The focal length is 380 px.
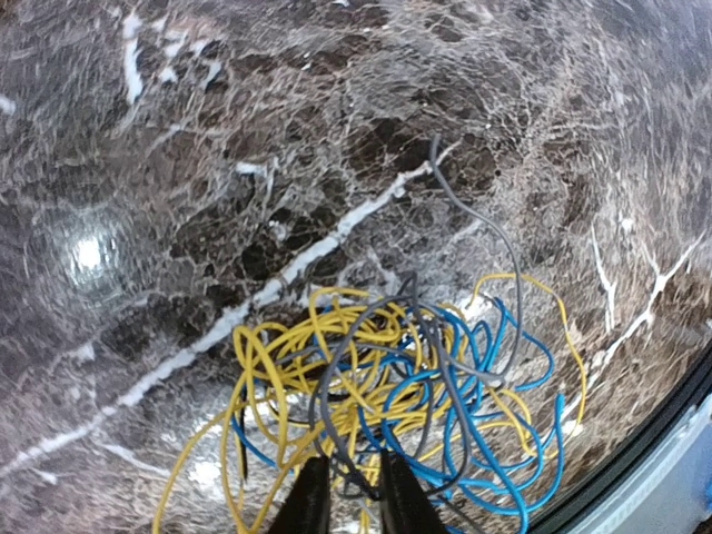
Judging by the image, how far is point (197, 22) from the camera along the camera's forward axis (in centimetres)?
11.8

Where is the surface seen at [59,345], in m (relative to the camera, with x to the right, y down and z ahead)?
(-0.111, 0.030, 0.117)

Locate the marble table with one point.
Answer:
(168, 167)

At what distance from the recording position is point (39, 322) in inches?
4.48

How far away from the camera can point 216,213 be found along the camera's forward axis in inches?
5.11

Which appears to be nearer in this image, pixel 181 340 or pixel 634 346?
pixel 181 340

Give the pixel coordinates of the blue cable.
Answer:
(494, 417)

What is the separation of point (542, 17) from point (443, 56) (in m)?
0.081

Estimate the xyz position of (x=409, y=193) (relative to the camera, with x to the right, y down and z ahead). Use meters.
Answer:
(0.025, -0.030, 0.149)

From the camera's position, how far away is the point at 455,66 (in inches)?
5.85

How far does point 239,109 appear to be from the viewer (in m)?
0.127

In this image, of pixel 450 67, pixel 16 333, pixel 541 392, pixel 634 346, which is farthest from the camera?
pixel 634 346

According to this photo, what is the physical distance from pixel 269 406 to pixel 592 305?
7.09 inches

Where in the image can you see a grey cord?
[512, 254]

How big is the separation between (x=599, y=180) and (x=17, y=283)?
28.5 centimetres

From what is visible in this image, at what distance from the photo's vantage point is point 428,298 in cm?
15.6

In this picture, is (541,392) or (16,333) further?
(541,392)

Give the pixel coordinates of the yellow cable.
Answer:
(278, 367)

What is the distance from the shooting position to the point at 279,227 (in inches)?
5.38

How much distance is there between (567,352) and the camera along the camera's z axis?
18.5cm
